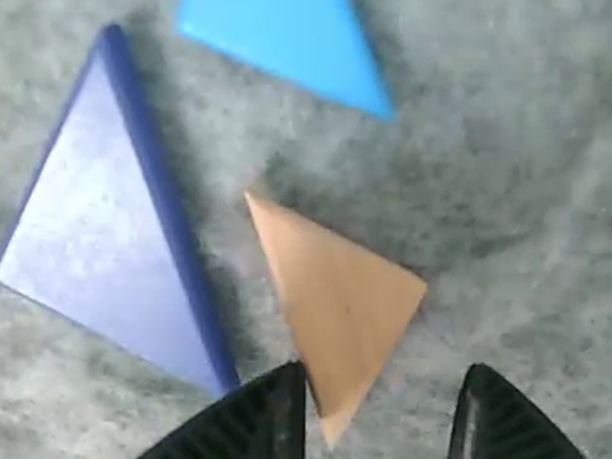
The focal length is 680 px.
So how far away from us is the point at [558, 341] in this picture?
0.125 m.

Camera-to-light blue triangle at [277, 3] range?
0.101 m.

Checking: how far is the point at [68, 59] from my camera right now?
0.114 m.

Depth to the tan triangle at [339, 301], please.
0.119 m.

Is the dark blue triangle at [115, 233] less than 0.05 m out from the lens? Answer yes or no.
No.

